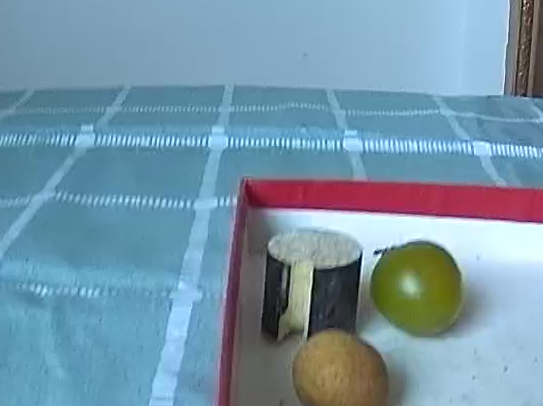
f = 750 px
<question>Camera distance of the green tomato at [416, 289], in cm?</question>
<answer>Maybe 24.9 centimeters.</answer>
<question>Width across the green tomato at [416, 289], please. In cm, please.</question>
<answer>Probably around 3.4 centimeters.</answer>
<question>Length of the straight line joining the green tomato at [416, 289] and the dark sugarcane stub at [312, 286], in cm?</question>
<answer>Around 3.8 centimeters, point to point.</answer>
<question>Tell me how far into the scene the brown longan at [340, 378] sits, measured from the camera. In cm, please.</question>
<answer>It's about 21.3 centimeters away.</answer>
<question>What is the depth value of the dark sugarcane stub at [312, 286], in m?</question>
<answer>Close to 0.243 meters.</answer>
